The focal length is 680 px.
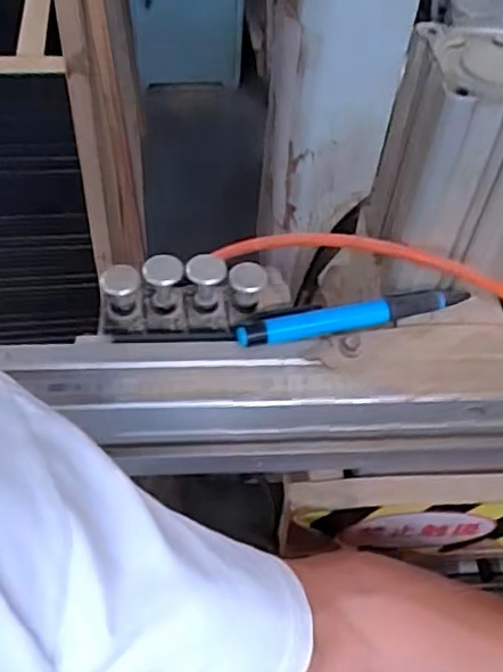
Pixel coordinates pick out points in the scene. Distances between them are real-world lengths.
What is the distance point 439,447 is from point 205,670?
0.183 meters

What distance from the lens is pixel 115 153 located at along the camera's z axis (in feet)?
2.228

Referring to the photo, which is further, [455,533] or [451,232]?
[455,533]

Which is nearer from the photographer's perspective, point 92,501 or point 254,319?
point 92,501

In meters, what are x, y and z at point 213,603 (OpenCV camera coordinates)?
(-0.016, 0.109, 0.281)

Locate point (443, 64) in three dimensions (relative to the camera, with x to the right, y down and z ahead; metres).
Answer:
(0.082, -0.116, 0.289)

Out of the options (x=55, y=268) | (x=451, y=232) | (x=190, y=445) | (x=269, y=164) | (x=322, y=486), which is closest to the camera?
(x=451, y=232)

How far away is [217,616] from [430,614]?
15.1 cm

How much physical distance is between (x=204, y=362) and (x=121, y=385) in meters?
0.043

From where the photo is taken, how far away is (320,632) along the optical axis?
1.119 feet

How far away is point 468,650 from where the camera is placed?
38.2cm

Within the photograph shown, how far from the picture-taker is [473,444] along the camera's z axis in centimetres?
39.5

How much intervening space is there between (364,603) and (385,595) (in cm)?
1.4

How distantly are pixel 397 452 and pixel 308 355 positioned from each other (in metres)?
0.092

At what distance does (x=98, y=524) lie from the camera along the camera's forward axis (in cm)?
25.6

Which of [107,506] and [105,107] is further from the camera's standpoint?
[105,107]

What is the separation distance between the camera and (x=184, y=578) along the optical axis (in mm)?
276

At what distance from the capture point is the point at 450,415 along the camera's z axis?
0.364 metres

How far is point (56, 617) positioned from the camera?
23.3cm

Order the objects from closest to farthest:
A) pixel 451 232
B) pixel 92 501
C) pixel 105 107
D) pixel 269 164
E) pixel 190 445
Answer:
pixel 92 501, pixel 451 232, pixel 190 445, pixel 105 107, pixel 269 164

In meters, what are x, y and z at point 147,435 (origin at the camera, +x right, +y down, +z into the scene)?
(-0.055, 0.052, 0.359)

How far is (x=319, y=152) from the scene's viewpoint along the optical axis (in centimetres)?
94.7

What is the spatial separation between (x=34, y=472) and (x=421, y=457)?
24.6cm
